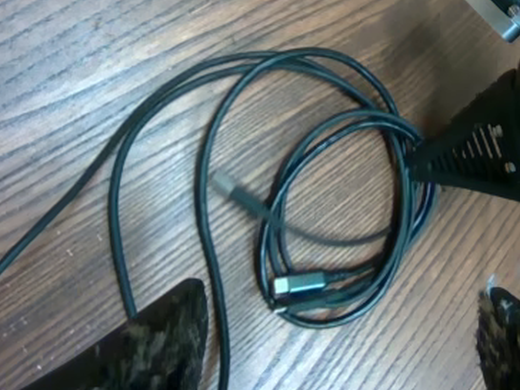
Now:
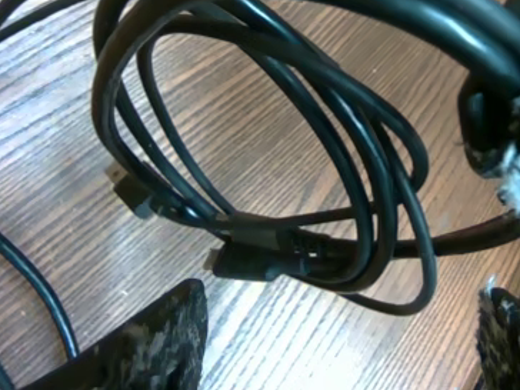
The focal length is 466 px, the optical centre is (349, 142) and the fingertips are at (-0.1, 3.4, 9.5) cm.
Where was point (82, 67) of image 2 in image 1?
[206, 101]
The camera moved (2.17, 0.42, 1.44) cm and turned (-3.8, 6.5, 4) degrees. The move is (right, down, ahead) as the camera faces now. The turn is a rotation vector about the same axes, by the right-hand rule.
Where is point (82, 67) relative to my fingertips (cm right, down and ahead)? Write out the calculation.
In image 1: (206, 101)
Lens distortion: small
With the camera's turn undone = (206, 101) rotated by (3.8, -6.5, -4) degrees = (141, 80)
Parallax in x = 141 - 82 = 59 px
Pixels from centre = 141 - 349 = -208 px
Depth = (focal length * move right - pixels from centre * move ahead) / parallax = (466 * 2.17 - (-208) * 1.44) / 59 = (1011.22 - (-299.52)) / 59 = 1310.74 / 59 = 22.2 cm
Right of the camera ≈ -12.9 cm
Down from the camera ≈ -3.6 cm
From the fingertips = (right, down, depth) - fingertips = (-12.9, -3.6, 22.2) - (-0.1, 3.4, 9.5) = (-12.8, -7.0, 12.7) cm
Between the fingers? no
